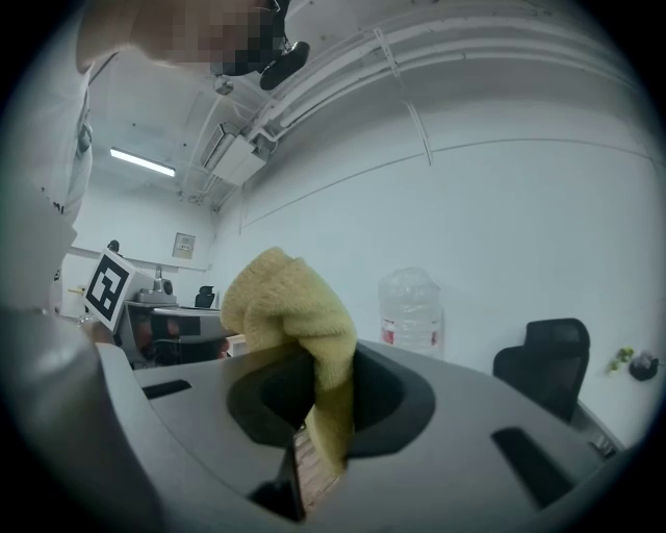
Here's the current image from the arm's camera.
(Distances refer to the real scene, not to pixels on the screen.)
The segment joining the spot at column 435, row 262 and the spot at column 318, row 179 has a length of 1.114 m.
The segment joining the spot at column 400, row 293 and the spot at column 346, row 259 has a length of 0.508 m.
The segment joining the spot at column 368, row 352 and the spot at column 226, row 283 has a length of 2.723 m.
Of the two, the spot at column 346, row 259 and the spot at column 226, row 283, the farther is the spot at column 226, row 283.
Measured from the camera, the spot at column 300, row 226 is 1.314 m away.
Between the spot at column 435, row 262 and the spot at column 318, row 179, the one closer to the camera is the spot at column 435, row 262.
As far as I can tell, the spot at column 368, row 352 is 0.084 m from the camera.
